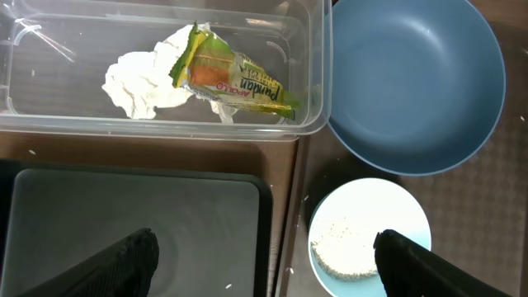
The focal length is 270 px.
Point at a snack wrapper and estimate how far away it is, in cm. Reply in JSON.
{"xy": [215, 71], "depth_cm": 23.6}
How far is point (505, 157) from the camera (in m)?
0.32
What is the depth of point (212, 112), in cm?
28.9
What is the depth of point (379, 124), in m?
0.31
